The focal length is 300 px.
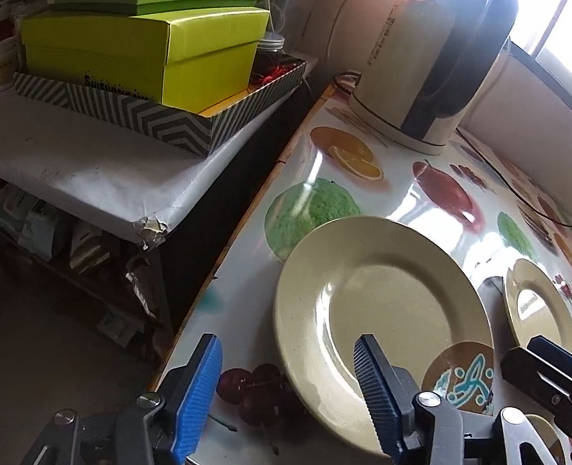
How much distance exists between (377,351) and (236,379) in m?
0.070

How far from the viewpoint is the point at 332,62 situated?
0.489m

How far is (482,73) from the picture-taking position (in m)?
0.197

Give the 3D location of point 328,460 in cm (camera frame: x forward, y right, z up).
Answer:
(11.1, 2.1, -10.7)

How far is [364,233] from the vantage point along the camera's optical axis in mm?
189

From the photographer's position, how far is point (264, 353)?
14.0cm

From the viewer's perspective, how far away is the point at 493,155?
0.474 m

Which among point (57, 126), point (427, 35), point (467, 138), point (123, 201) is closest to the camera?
point (123, 201)

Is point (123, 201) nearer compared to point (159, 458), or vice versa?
point (159, 458)

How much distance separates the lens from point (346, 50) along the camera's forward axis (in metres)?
0.470

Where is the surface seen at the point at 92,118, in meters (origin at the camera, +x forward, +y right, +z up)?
(0.230, -0.183, 0.114)

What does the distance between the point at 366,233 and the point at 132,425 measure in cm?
16.7

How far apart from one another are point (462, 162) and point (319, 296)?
35.0 cm

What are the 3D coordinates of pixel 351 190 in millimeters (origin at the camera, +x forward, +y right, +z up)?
(239, 52, 34)

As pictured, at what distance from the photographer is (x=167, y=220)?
0.181 meters

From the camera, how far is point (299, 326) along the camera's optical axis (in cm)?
13.8

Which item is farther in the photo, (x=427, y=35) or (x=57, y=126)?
(x=427, y=35)

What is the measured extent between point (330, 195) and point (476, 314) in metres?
0.139

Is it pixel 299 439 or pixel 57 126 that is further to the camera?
pixel 57 126

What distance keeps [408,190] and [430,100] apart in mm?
115

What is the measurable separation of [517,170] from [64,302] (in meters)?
1.143

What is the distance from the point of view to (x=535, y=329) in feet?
0.631

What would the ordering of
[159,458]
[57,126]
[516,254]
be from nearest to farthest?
1. [159,458]
2. [57,126]
3. [516,254]
